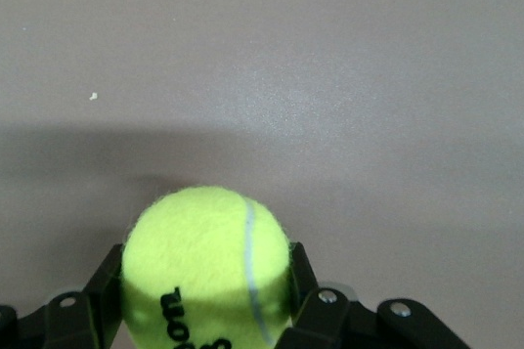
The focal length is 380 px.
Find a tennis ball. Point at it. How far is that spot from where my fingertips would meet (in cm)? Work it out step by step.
Where the fingertips would meet: pixel (208, 260), depth ≈ 16.4 cm
Tennis ball: pixel (205, 255), depth ≈ 12.5 cm
Forward = object depth − fingertip depth = 12.5 − 16.4 = -3.9 cm
Right of the fingertips ≈ 0.2 cm
Down from the fingertips ≈ -1.6 cm
Total distance = √(forward² + right² + down²) = √((-3.9)² + 0.2² + (-1.6)²) = 4.2 cm
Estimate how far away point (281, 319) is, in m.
0.13
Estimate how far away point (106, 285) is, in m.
0.13
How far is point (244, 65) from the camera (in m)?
0.23
